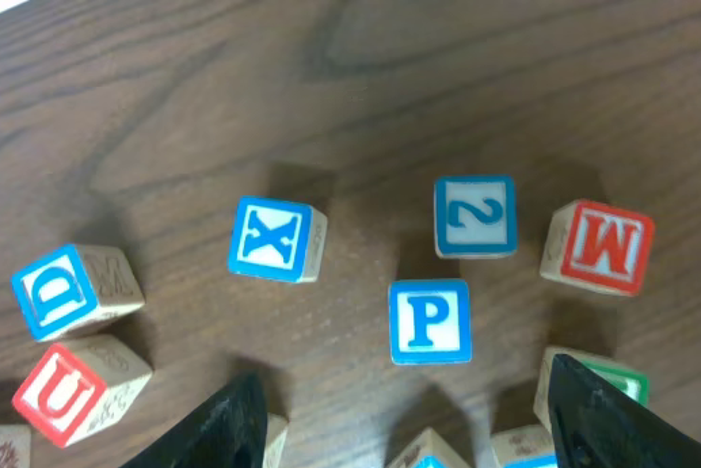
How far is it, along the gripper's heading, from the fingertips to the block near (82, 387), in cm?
6.0 cm or so.

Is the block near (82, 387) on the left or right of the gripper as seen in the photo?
It's left for the block near (82, 387).

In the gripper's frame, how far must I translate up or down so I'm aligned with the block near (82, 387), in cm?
The gripper should go 5.3 cm down.

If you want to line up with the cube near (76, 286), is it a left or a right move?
Left for the cube near (76, 286).

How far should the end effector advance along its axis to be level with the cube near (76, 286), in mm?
80 mm ahead.

